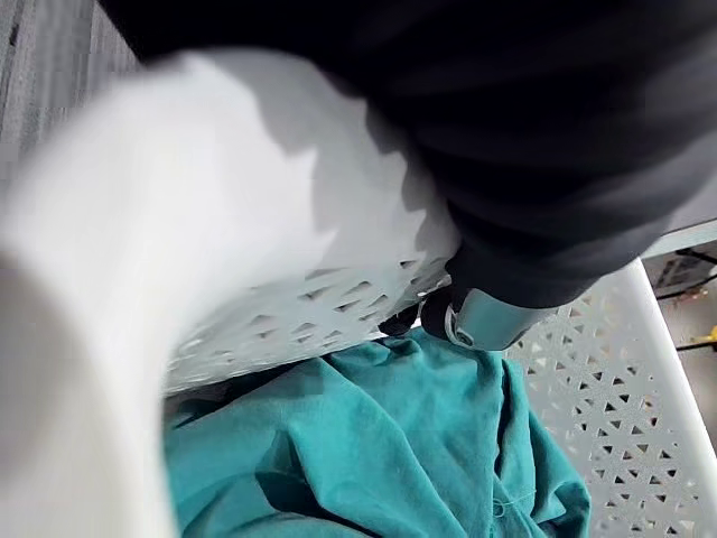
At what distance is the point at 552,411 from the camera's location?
0.698ft

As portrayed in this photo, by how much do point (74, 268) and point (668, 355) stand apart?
24.7 cm

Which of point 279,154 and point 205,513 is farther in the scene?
point 205,513

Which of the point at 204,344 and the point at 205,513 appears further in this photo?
the point at 205,513

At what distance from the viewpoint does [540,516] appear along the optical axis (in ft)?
0.504

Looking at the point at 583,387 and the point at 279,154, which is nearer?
the point at 279,154

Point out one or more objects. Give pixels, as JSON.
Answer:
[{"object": "teal garment", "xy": [370, 450]}]

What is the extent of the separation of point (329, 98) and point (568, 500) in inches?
8.03

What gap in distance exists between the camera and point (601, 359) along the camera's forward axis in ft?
0.660

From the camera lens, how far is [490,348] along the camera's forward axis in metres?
0.096

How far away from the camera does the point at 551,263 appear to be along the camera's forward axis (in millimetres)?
60

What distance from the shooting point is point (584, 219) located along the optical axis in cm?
5.2

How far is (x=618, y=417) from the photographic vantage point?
0.648 ft

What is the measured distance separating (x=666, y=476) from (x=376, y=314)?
0.208 metres

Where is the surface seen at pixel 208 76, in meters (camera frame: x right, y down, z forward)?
(-0.020, -0.026, 0.044)

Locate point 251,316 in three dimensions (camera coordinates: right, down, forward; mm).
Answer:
(-21, 7, 63)

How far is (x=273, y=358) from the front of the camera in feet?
0.341

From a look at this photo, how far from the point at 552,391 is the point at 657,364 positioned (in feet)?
0.184
